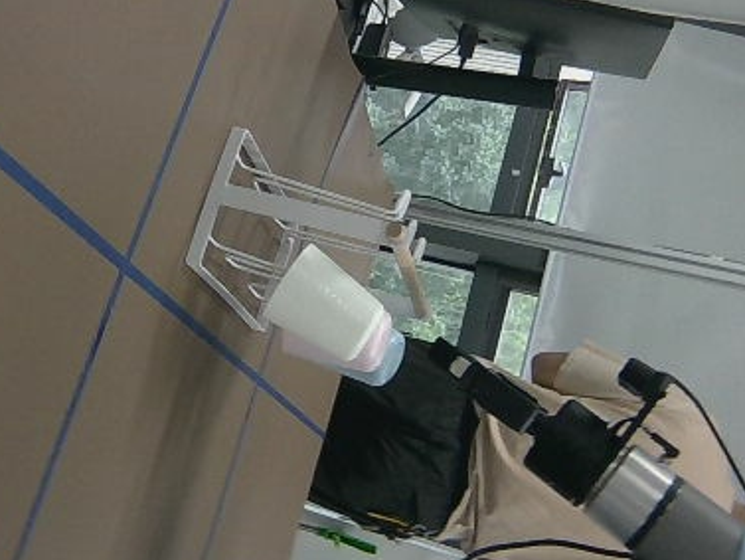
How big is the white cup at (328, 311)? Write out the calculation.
Physical span ≈ 8.5 cm
Endpoints: (282, 276), (366, 339)
Apparent span = √((366 − 282)² + (339 − 276)²) = 105 px
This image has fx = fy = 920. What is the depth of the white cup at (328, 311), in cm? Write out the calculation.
Depth = focal length × physical span ÷ apparent span = 920 × 8.5 ÷ 105 = 74.5 cm
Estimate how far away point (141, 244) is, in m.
0.697
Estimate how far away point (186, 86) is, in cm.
71.4
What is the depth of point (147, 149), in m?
0.676
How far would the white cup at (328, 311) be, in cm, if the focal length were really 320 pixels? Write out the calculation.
Depth = focal length × physical span ÷ apparent span = 320 × 8.5 ÷ 105 = 25.9 cm
